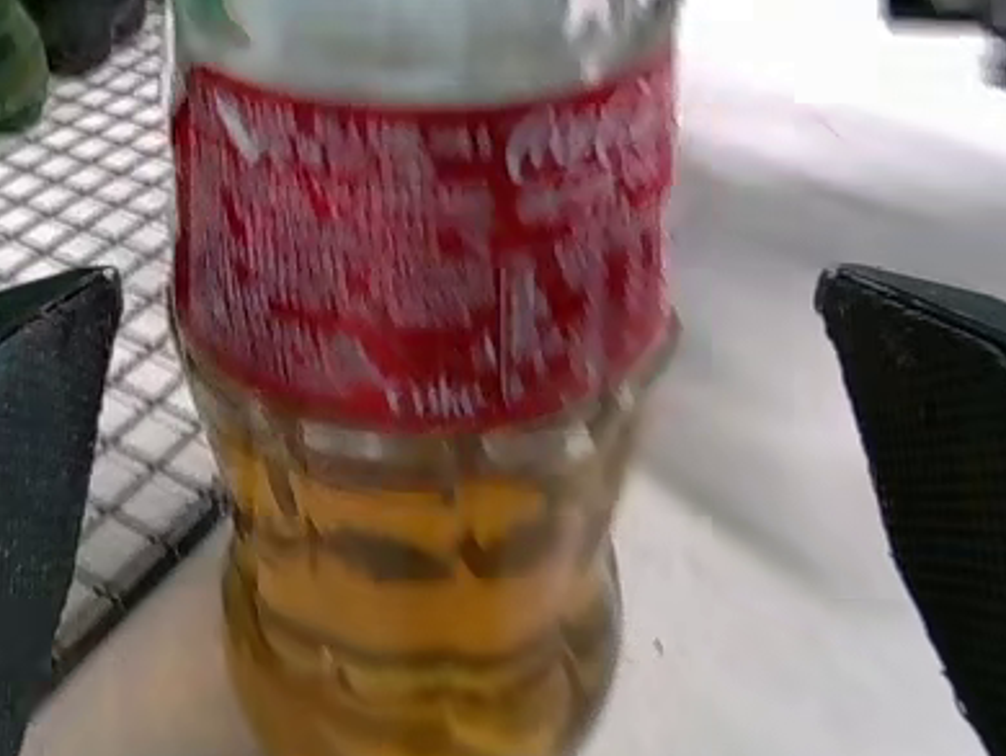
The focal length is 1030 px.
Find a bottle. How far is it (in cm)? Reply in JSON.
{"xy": [424, 447], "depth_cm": 9.5}
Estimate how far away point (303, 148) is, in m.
0.09
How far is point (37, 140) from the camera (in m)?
0.30
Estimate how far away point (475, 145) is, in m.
0.09
